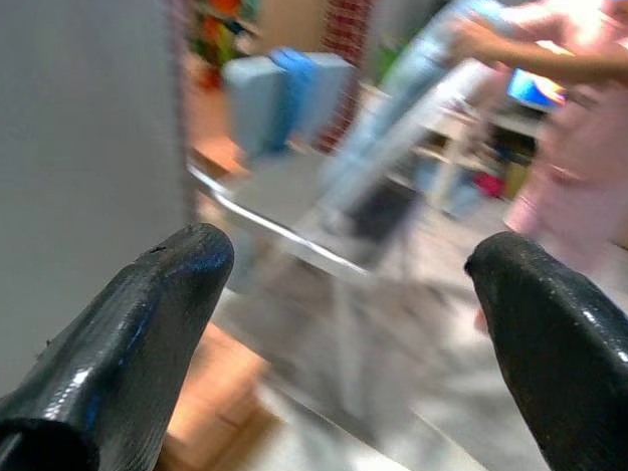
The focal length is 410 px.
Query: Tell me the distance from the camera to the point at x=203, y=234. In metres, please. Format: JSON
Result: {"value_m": 0.096}
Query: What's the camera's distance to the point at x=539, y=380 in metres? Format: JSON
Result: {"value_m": 0.074}
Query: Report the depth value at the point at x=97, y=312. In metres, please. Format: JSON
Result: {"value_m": 0.063}
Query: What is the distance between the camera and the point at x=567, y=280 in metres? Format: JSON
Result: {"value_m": 0.073}
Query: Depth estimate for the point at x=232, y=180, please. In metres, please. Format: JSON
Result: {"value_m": 0.903}
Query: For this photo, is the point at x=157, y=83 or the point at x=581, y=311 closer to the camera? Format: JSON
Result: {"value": "point at x=581, y=311"}
